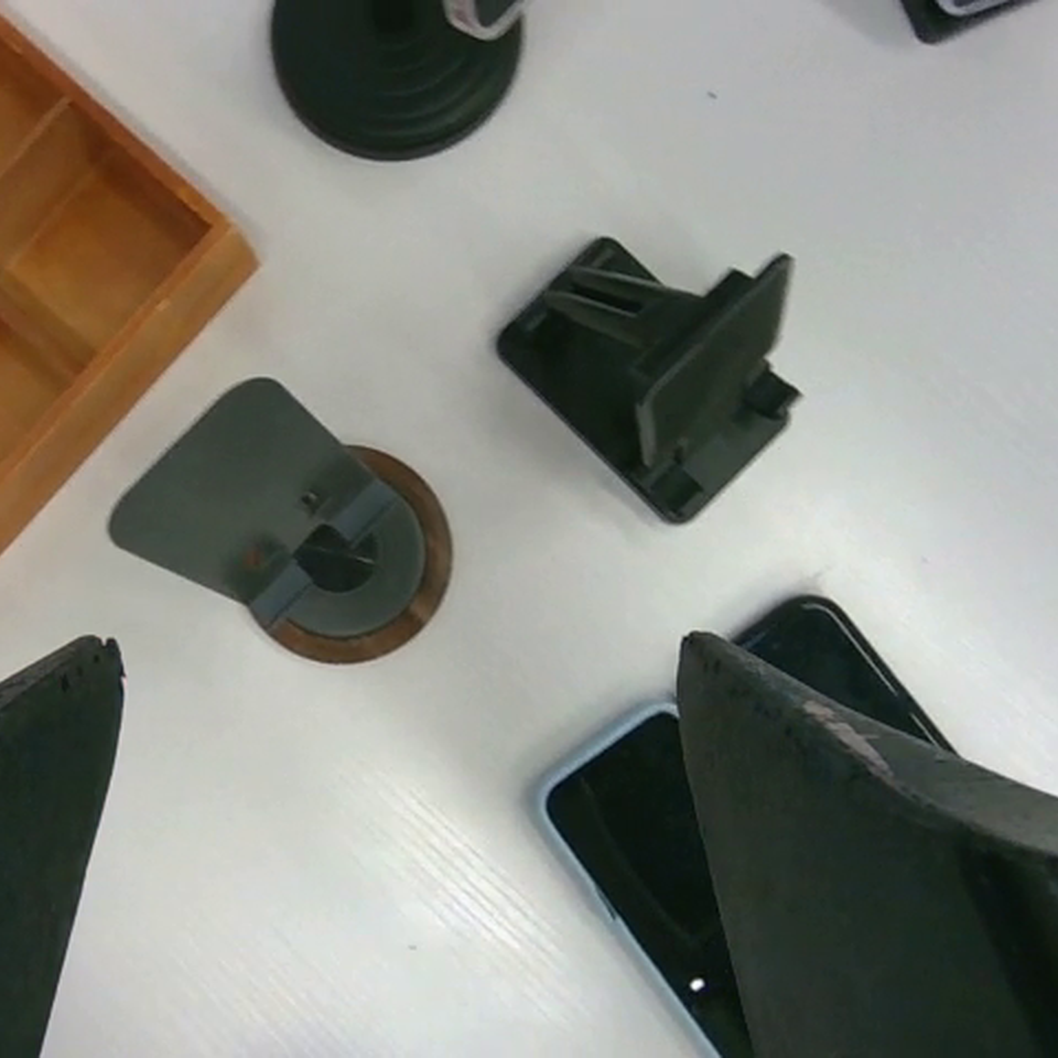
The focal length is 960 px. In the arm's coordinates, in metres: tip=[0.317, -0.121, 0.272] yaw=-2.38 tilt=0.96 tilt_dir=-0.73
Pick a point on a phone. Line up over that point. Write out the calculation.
Phone: at (616, 794)
Where the gripper would land: (466, 622)
Gap right in the picture ~ 0.061 m
Gap up in the picture ~ -0.071 m
Picture right, in the arm's axes = (cos(yaw), sin(yaw)) = (cos(-2.38), sin(-2.38)) = (-0.724, -0.690)
Picture up, in the arm's axes = (-sin(yaw), cos(yaw)) = (0.690, -0.724)
Move = gap right * picture right + gap up * picture up = 0.061 * (-0.724, -0.690) + (-0.071) * (0.690, -0.724) = (-0.093, 0.009) m
Target = tip + move = (0.317, -0.121) + (-0.093, 0.009) = (0.224, -0.112) m
Length of the move = sqrt((-0.093)**2 + 0.009**2) = 0.093 m
Already lined up (within 0.02 m)? 0.093 >= 0.02, so no
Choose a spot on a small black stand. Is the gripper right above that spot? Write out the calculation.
Small black stand: at (395, 82)
Where the gripper would land: (466, 622)
Gap right in the picture ~ -0.027 m
Gap up in the picture ~ 0.232 m
Picture right, in the arm's axes = (cos(yaw), sin(yaw)) = (cos(-2.38), sin(-2.38)) = (-0.724, -0.690)
Picture up, in the arm's axes = (-sin(yaw), cos(yaw)) = (0.690, -0.724)
Move = gap right * picture right + gap up * picture up = -0.027 * (-0.724, -0.690) + 0.232 * (0.690, -0.724) = (0.180, -0.149) m
Target = tip + move = (0.317, -0.121) + (0.180, -0.149) = (0.497, -0.270) m
Length of the move = sqrt(0.180**2 + (-0.149)**2) = 0.234 m
Lined up (within 0.02 m)? 0.234 >= 0.02, so no
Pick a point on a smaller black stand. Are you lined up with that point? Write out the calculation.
Smaller black stand: at (642, 358)
Where the gripper would land: (466, 622)
Gap right in the picture ~ 0.064 m
Gap up in the picture ~ 0.089 m
Picture right, in the arm's axes = (cos(yaw), sin(yaw)) = (cos(-2.38), sin(-2.38)) = (-0.724, -0.690)
Picture up, in the arm's axes = (-sin(yaw), cos(yaw)) = (0.690, -0.724)
Move = gap right * picture right + gap up * picture up = 0.064 * (-0.724, -0.690) + 0.089 * (0.690, -0.724) = (0.015, -0.109) m
Target = tip + move = (0.317, -0.121) + (0.015, -0.109) = (0.332, -0.230) m
Length of the move = sqrt(0.015**2 + (-0.109)**2) = 0.110 m
Lined up (within 0.02 m)? 0.110 >= 0.02, so no
